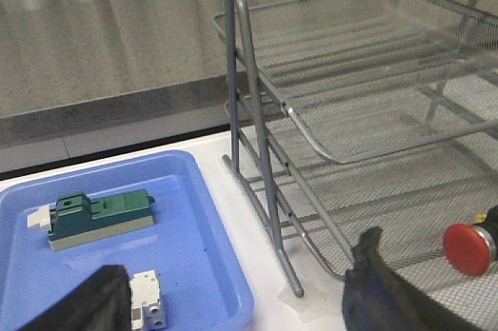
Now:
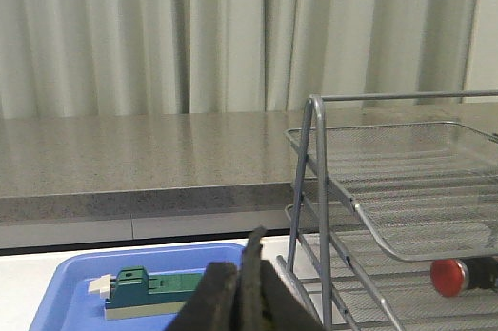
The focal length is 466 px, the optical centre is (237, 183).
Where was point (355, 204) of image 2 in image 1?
[288, 109]
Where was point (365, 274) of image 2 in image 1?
[302, 180]
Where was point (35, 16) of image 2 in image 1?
out of view
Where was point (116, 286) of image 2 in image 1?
[56, 217]
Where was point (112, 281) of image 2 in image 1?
[52, 211]
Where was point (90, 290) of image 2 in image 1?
[30, 225]
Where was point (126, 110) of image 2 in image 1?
[35, 2]
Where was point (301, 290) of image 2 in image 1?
[248, 190]
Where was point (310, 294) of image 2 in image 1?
[257, 192]
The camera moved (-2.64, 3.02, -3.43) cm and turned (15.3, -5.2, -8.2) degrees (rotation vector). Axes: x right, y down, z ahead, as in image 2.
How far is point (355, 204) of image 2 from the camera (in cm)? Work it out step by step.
In image 1: (288, 109)
Lens distortion: small
Without the rotation = (288, 109) rotated by (-15.3, 5.2, 8.2) degrees = (332, 245)
Shift in y = 245 - 204 = 41 px
Pixels from centre = 245 - 183 = 62 px
Depth = (focal length * move down - pixels from centre * move ahead) / shift = (466 * 3.02 - 62 * (-3.43)) / 41 = (1407.32 - (-212.66)) / 41 = 1619.98 / 41 = 39.5 cm
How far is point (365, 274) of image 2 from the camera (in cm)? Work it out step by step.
In image 1: (302, 180)
Lens distortion: small
Without the rotation = (302, 180) rotated by (-15.3, 5.2, 8.2) degrees = (340, 321)
Shift in y = 321 - 274 = 47 px
Pixels from centre = 321 - 183 = 138 px
Depth = (focal length * move down - pixels from centre * move ahead) / shift = (466 * 3.02 - 138 * (-3.43)) / 47 = (1407.32 - (-473.34)) / 47 = 1880.66 / 47 = 40.0 cm
